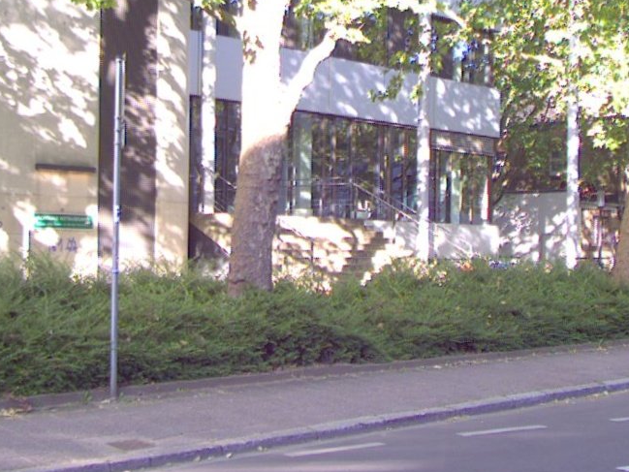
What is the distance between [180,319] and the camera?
1038 centimetres

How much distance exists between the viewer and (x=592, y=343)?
15.3m

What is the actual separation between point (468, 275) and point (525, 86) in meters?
28.8

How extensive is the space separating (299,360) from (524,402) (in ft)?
8.41

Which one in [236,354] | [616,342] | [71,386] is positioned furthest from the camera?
[616,342]

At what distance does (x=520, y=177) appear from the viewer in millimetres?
50507

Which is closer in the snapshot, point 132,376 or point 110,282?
point 132,376

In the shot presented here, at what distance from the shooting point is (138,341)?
9733 mm

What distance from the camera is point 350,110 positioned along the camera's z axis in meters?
30.0

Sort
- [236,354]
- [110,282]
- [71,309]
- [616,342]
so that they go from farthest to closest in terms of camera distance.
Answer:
[616,342] > [110,282] > [236,354] > [71,309]

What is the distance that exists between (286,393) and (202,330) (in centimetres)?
131

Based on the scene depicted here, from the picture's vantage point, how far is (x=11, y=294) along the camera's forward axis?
8.91 metres

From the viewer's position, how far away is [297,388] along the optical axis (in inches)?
396

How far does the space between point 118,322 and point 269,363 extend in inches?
82.5

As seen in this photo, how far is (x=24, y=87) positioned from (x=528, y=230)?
3171 centimetres

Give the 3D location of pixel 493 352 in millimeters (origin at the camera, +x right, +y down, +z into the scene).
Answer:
(2466, 1558, 13564)

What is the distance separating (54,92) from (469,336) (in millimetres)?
8986

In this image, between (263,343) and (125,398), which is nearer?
(125,398)

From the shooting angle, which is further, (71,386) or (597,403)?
(597,403)

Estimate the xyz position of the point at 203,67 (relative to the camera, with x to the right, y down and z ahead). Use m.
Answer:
(-2.51, -3.63, 21.41)

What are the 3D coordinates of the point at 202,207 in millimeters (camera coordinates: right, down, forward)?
(-2517, -602, 21147)

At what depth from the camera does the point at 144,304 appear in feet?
34.1

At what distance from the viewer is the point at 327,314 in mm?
11710
